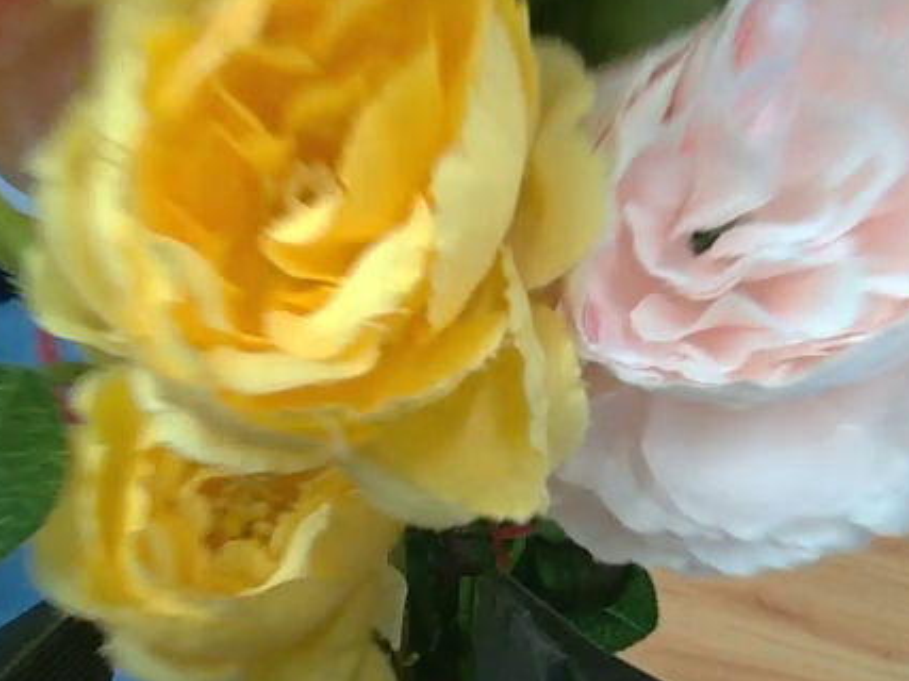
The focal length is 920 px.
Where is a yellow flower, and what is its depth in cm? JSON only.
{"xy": [320, 173], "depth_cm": 7.6}
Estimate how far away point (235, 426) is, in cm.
8.0
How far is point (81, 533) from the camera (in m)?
0.101
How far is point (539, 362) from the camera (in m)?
0.085
